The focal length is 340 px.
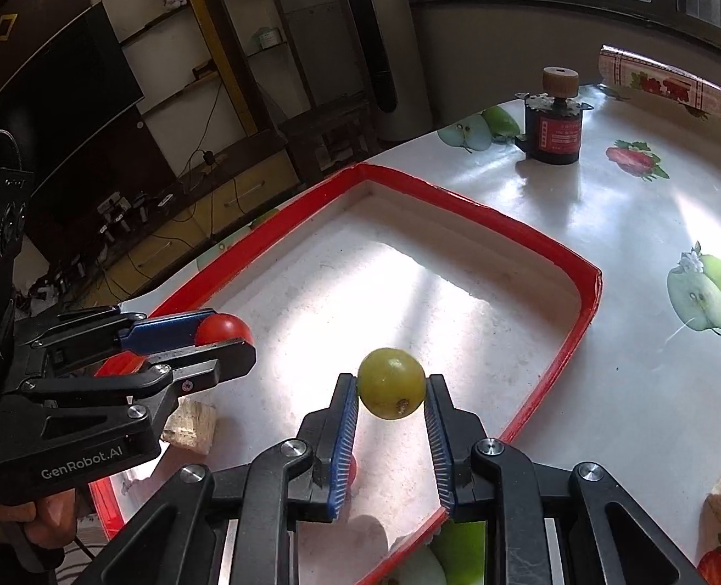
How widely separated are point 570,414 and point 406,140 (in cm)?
198.6

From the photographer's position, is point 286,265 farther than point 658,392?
Yes

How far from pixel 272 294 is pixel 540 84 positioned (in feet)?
5.171

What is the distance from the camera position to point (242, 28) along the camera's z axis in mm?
1328

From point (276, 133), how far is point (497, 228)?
1.815 meters

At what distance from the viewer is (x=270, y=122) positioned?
1.750 m

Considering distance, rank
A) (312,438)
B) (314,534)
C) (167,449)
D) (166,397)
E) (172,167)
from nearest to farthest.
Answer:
(312,438) < (166,397) < (314,534) < (167,449) < (172,167)

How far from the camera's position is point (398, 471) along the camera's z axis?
141 millimetres

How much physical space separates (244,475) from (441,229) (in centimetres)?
20.0

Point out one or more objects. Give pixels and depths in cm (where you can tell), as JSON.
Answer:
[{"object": "cork lid", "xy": [560, 83], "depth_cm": 20.8}, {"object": "strawberry", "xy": [717, 572]}, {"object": "green grape", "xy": [392, 383], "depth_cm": 11.2}]

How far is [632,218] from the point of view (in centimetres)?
19.9

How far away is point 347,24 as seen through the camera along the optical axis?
4.709ft

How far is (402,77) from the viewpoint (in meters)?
1.574

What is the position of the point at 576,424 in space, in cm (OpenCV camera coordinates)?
(10.5, 6.5, 13.2)

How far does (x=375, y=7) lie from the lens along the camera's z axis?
1.232 metres

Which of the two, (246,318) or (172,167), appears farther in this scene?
(172,167)

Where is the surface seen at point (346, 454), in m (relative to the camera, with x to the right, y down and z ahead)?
(-0.005, 0.045, 0.088)

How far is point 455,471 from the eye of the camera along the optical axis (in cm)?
7.2
